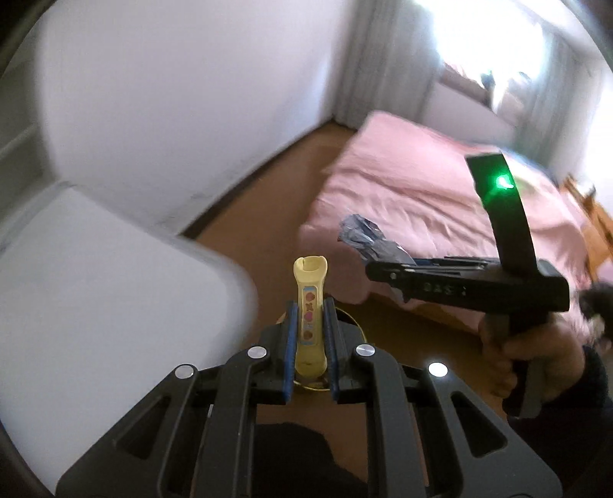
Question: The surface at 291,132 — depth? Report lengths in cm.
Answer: Approximately 175.5cm.

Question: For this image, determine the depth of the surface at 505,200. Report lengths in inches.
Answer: Around 4.2in.

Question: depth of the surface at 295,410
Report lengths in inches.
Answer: Its depth is about 25.9in.

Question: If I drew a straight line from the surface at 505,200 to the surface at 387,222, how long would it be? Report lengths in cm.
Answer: Roughly 55.6cm.

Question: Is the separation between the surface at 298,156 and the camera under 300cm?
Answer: Yes

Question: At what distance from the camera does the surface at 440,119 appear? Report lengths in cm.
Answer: The camera is 219.0cm from the surface at 440,119.

